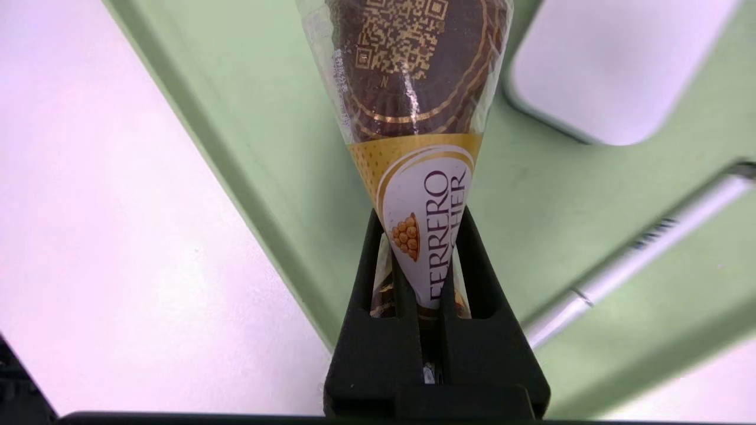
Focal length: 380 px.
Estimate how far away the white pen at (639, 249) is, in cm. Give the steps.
Physical size ≈ 1.3 cm
Opposite edges: (631, 238), (649, 263)
Size in the image = √((649 - 631)² + (263 - 238)²) = 31 px
Depth = focal length × physical size / size in the image = 380 × 1.3 / 31 = 15.9 cm
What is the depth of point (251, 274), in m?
0.182
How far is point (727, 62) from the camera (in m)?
0.163
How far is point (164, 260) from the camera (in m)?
0.183
